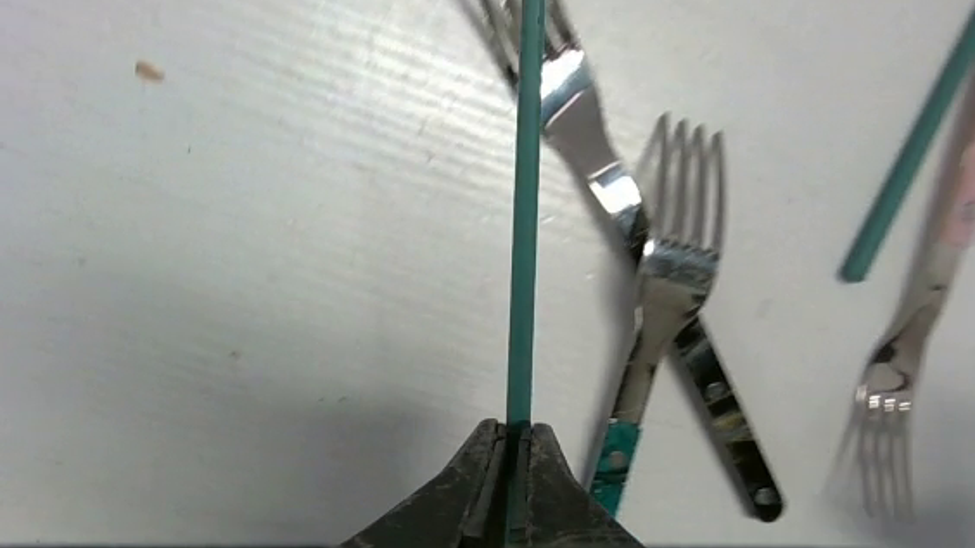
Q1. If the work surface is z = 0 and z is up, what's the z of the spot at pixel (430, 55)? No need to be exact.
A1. 0 millimetres

